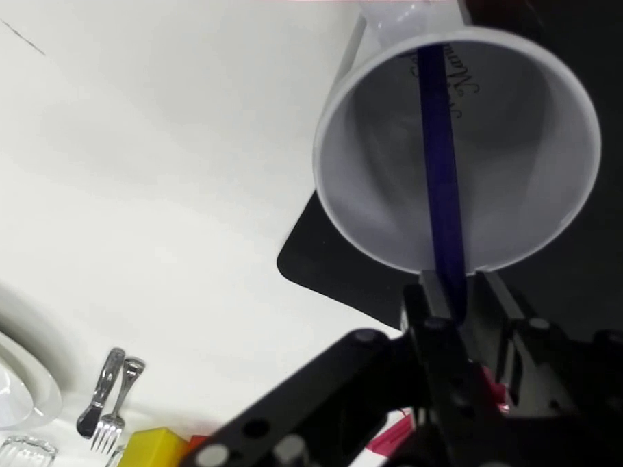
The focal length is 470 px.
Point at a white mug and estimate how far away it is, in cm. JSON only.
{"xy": [525, 124], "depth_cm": 20.3}
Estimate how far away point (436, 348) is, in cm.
10.9
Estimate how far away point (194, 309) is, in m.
0.36
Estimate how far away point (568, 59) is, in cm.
21.6
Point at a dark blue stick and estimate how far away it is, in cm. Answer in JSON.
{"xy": [443, 187], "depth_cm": 16.7}
